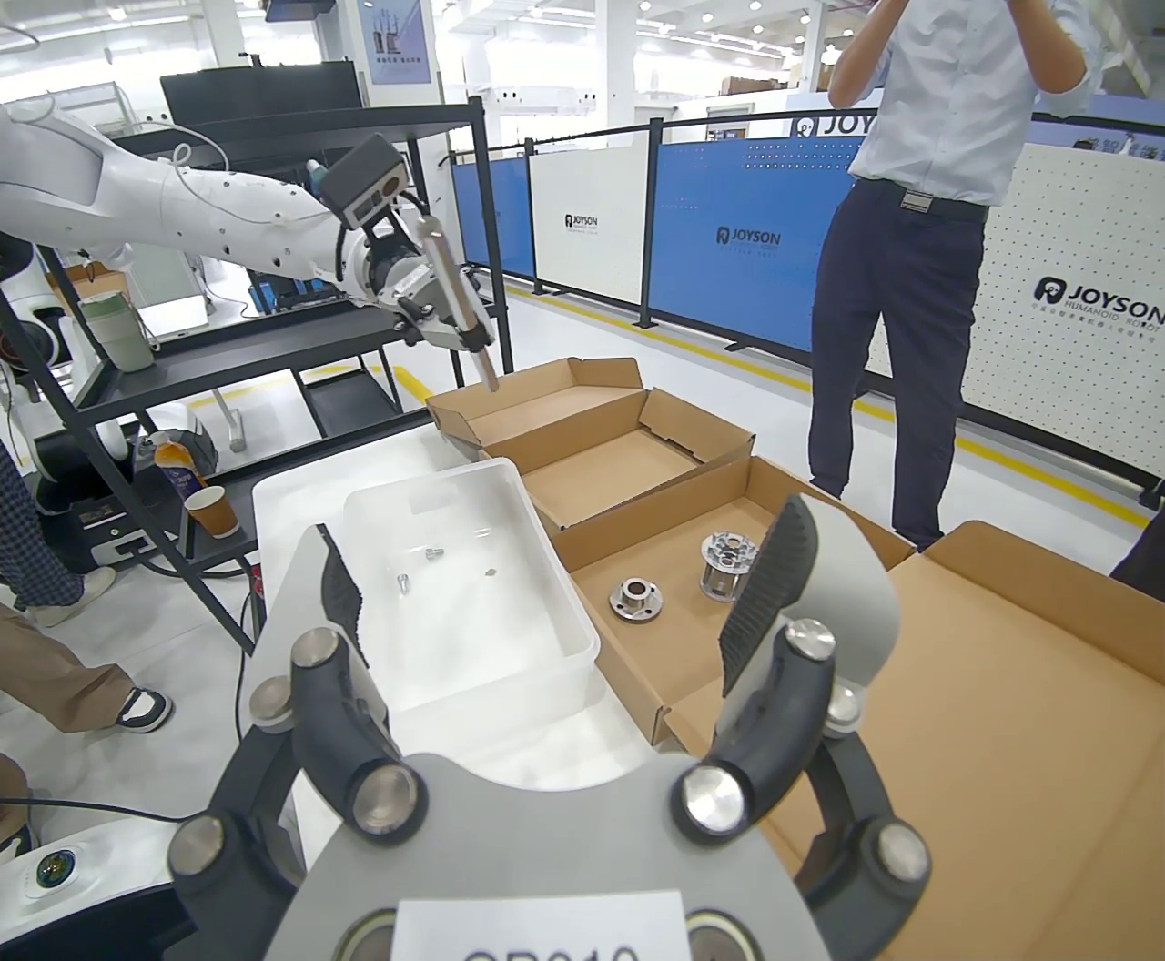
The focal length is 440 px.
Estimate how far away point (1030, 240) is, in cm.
132.6
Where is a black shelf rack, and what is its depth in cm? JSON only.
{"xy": [353, 411], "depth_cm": 174.4}
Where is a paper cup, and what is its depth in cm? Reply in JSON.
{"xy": [207, 505], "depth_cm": 87.2}
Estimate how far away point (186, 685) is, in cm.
101.6
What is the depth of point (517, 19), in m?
3.708
